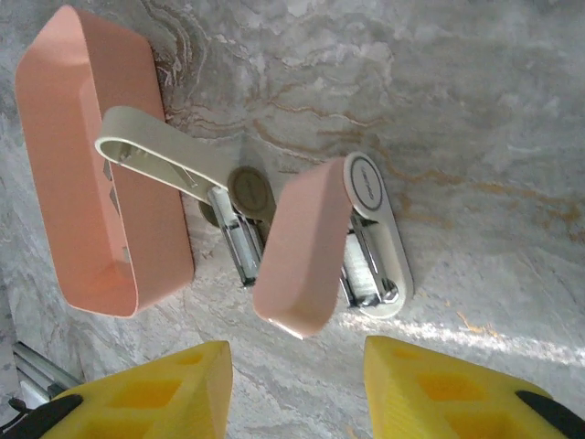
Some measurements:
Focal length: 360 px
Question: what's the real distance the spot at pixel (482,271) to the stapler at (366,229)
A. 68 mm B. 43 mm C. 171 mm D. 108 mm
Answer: B.

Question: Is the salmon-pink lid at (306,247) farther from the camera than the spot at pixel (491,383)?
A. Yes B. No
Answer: A.

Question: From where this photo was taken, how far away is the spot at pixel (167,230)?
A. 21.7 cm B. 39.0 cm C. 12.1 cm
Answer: A.

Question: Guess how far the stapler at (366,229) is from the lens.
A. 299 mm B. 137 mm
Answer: B.

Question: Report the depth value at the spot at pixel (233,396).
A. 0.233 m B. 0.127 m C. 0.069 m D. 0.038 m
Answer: A.

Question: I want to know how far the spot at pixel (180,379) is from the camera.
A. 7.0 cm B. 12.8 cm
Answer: A.

